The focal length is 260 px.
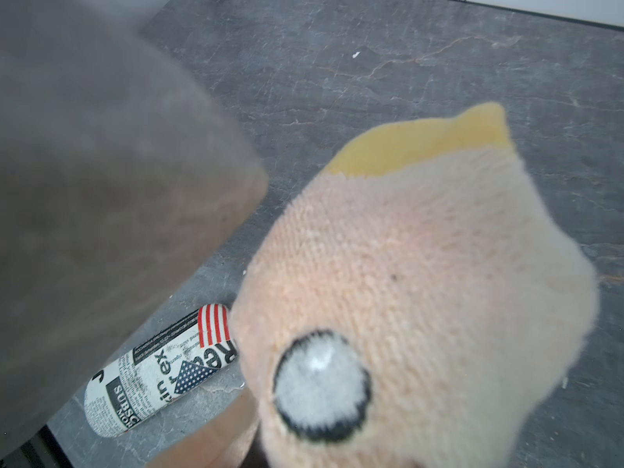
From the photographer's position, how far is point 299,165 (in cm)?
33.5

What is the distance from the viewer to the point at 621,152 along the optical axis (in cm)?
26.6

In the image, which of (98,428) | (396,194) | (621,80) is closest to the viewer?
(396,194)

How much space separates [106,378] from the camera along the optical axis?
0.250m

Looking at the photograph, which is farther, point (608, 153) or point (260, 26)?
point (260, 26)

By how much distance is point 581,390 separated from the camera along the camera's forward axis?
0.212 meters

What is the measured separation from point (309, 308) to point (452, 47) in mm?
426

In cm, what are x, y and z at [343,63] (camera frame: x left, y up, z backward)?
(-4.5, 23.0, -37.8)

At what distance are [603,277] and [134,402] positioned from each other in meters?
0.438

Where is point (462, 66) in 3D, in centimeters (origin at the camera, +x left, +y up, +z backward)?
(-19.4, 20.1, -33.6)

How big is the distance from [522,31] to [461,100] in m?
0.127

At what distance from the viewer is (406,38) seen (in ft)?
1.220

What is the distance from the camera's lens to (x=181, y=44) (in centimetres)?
46.8

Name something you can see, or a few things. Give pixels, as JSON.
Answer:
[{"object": "case", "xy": [65, 182]}]

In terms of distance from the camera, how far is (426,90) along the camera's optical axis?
33.5 centimetres

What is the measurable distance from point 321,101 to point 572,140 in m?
0.288

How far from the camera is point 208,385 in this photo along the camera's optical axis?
267 mm

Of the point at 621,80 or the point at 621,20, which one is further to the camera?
the point at 621,20
